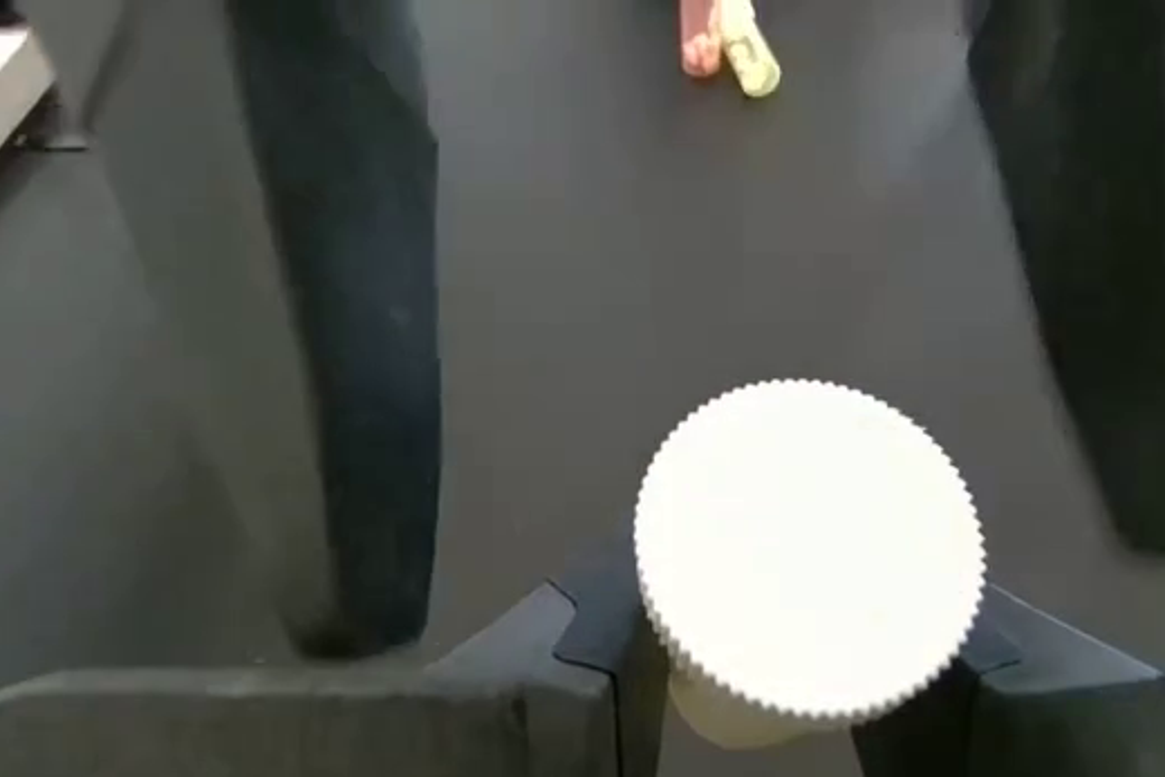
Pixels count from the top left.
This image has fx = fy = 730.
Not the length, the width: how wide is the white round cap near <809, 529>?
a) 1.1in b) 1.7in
a)
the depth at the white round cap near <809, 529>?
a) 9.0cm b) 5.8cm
b)
